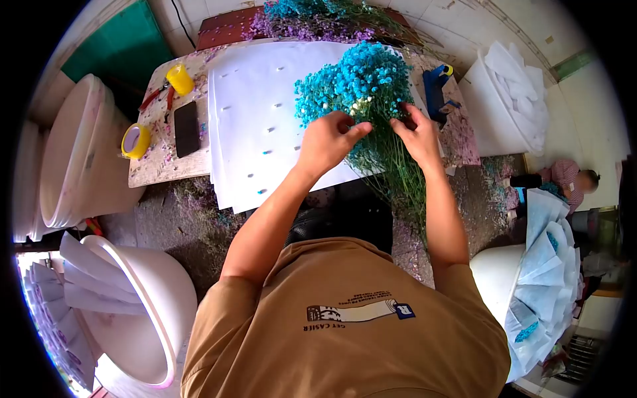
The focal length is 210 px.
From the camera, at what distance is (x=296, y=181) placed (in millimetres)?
294

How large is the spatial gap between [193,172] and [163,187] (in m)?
0.865

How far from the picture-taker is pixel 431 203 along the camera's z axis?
37.6cm

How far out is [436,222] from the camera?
370 millimetres

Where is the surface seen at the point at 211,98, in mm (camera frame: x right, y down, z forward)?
(-312, -297, 437)

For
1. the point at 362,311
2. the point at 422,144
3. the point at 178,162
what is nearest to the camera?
the point at 362,311

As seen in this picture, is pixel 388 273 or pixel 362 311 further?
pixel 388 273

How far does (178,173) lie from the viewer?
43.5 centimetres

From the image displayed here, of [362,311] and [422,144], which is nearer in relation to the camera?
[362,311]

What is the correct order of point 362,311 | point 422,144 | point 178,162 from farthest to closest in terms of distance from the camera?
1. point 178,162
2. point 422,144
3. point 362,311

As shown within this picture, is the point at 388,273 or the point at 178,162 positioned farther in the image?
the point at 178,162

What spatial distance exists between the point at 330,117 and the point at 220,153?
0.959ft

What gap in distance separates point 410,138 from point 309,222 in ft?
0.903

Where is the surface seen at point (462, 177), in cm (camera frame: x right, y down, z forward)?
(108.0, -23.3, 134.2)

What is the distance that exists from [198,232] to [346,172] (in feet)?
3.169

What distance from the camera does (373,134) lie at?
0.399 metres

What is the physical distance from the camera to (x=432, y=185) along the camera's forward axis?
35.7 centimetres

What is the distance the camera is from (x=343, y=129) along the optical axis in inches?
13.96

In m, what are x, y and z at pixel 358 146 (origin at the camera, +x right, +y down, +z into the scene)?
(0.067, -0.122, 0.393)

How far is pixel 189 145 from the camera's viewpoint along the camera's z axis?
0.435 meters

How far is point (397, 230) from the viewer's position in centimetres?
117.1

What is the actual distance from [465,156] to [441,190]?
39.2cm

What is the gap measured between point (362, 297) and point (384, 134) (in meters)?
0.314
